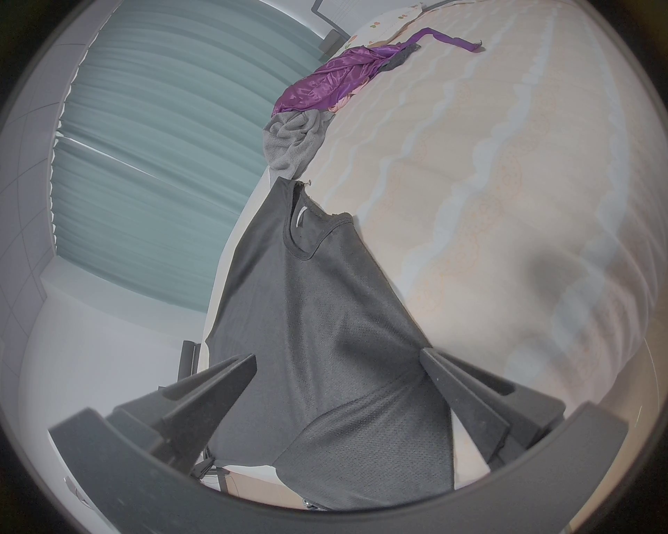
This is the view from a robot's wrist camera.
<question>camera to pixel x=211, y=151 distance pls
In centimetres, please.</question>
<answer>113.2 centimetres</answer>
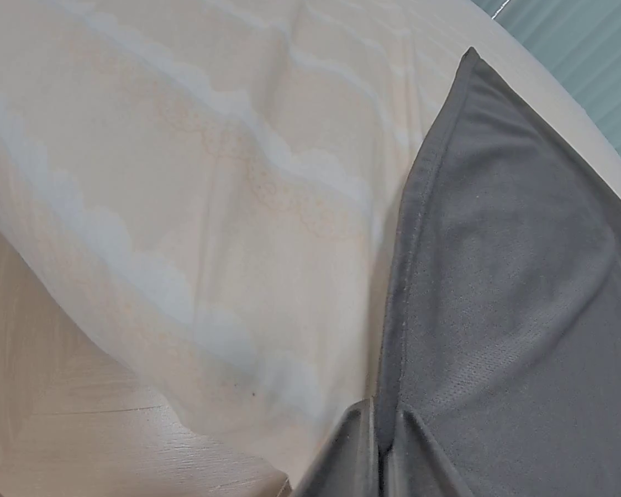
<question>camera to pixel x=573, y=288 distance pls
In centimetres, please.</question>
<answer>15.8 centimetres</answer>
